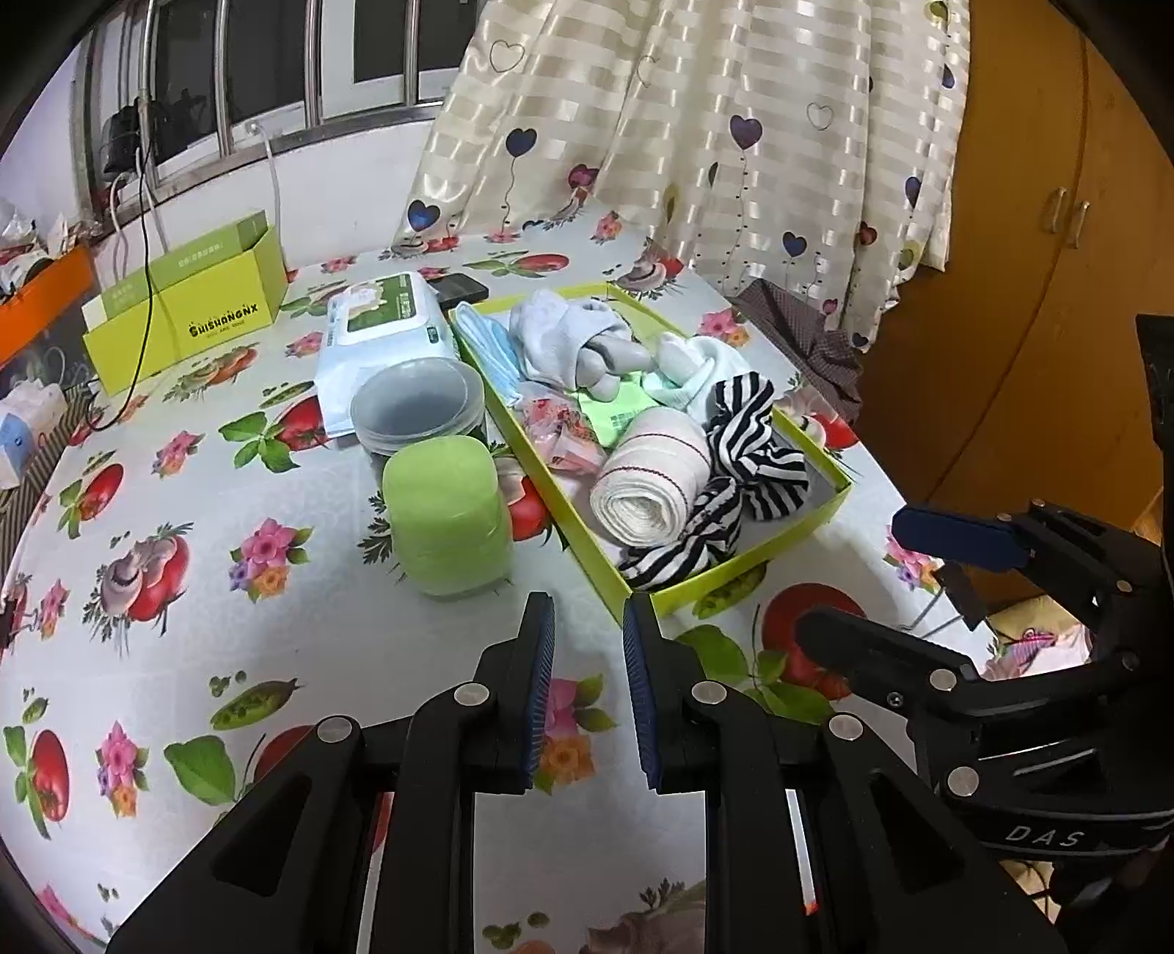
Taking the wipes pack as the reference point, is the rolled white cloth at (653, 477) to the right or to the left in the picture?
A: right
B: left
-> A
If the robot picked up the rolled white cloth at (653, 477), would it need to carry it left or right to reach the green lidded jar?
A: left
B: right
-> A
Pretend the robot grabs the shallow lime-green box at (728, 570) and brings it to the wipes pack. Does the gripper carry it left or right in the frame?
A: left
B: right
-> A
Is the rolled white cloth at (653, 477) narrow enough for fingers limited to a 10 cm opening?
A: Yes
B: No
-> A
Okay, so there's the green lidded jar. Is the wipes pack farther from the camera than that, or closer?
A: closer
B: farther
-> B
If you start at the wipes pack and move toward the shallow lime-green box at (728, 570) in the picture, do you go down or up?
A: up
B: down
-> B
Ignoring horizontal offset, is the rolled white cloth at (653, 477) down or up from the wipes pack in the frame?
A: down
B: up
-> A
